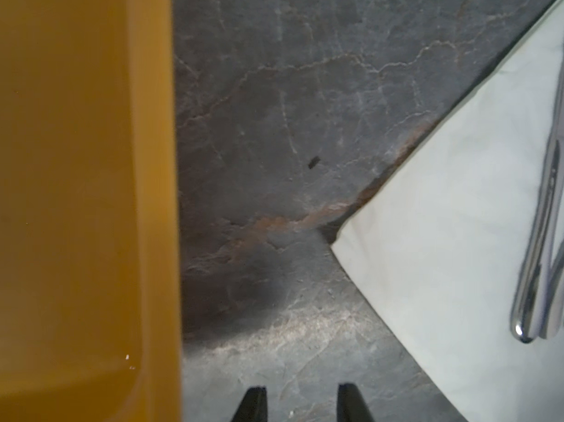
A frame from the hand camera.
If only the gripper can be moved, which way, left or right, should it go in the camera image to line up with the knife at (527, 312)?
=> right
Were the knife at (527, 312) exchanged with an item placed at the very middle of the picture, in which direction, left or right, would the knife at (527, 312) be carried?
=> left
